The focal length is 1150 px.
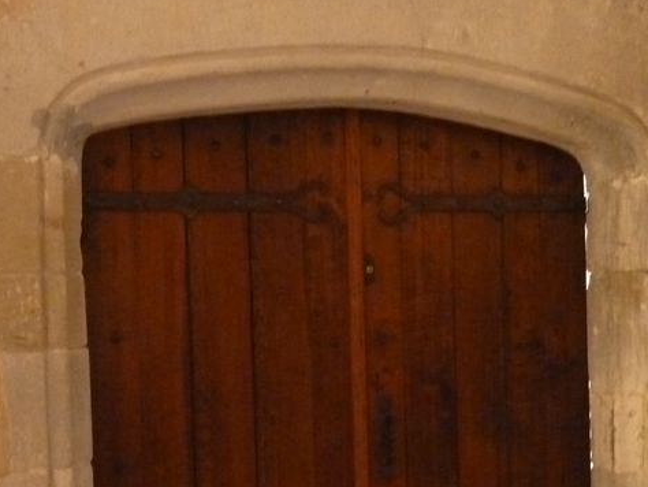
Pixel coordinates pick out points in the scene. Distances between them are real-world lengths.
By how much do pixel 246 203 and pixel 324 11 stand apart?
1.69ft

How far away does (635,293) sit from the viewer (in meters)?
3.33

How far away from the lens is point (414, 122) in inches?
128

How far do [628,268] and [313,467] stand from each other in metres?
1.08

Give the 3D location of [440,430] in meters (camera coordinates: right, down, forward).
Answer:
(0.33, 0.52, 3.20)

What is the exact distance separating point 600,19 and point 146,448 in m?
1.69

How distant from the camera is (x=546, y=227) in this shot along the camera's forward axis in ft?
11.2

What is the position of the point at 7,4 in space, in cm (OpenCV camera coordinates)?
(-69, -52, 254)

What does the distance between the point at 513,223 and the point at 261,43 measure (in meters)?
0.99

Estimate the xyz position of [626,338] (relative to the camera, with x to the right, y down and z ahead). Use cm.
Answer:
(87, 27, 332)

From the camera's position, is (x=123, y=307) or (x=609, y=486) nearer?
(x=123, y=307)

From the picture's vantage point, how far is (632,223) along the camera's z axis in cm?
335

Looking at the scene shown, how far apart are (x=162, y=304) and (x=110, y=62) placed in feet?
2.01

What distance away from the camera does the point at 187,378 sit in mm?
2891

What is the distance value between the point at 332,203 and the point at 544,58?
0.69 metres

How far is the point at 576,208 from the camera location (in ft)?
11.4

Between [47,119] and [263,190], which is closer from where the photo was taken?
[47,119]

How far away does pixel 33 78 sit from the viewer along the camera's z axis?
2548mm

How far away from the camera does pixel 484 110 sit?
318cm

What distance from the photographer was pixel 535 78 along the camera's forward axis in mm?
3144

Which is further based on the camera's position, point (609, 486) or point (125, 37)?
point (609, 486)
